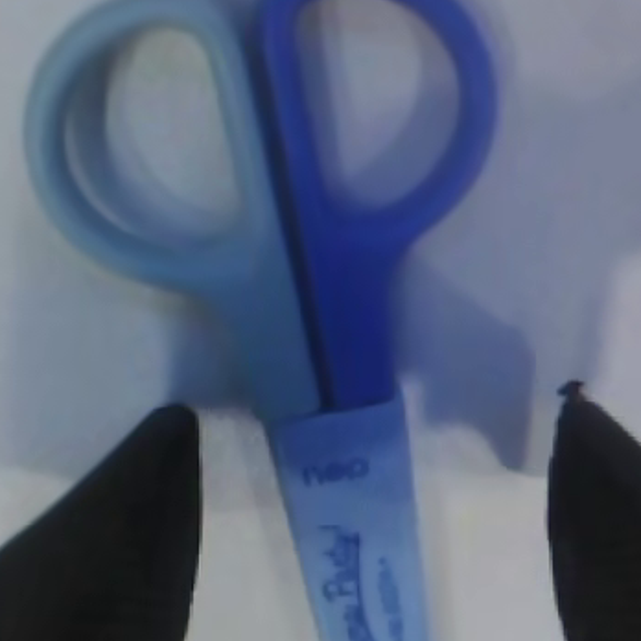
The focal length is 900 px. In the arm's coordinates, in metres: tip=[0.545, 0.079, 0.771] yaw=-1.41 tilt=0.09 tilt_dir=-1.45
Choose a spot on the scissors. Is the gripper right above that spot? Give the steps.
Scissors: at (295, 279)
Going straight down, the gripper lands at: (376, 468)
Gap right in the image ≈ -0.010 m
Gap up in the image ≈ 0.027 m
Image right, in the arm's axes = (cos(yaw), sin(yaw)) = (cos(-1.41), sin(-1.41)) = (0.160, -0.987)
Image up, in the arm's axes = (-sin(yaw), cos(yaw)) = (0.987, 0.160)
Move = gap right × image right + gap up × image up = -0.010 × (0.160, -0.987) + 0.027 × (0.987, 0.160) = (0.025, 0.014) m
Target = tip + move = (0.545, 0.079) + (0.025, 0.014) = (0.570, 0.093) m
Length of the move = √(0.025² + 0.014²) = 0.029 m
Lined up (within 0.02 m)? 0.029 ≥ 0.02, so no
